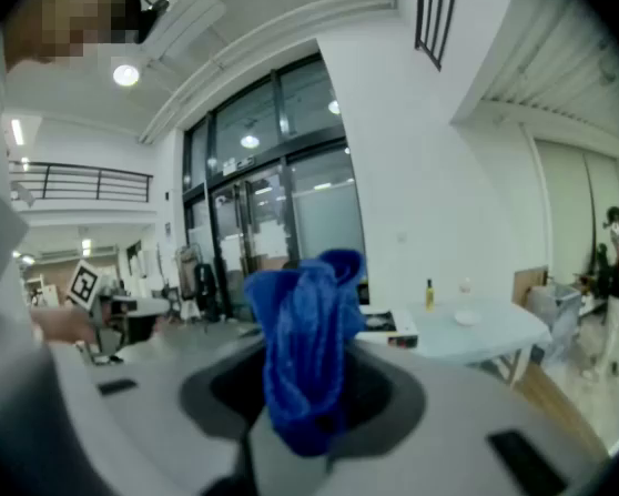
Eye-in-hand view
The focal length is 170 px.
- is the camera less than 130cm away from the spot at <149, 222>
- No
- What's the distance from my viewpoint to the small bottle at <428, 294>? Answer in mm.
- It's 921mm away.
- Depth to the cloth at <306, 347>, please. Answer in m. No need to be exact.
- I'd say 0.07m.
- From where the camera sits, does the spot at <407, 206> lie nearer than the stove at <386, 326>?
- No
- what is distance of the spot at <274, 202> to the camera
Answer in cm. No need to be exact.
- 240cm.
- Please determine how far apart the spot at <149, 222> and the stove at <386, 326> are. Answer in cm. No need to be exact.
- 508cm or so.
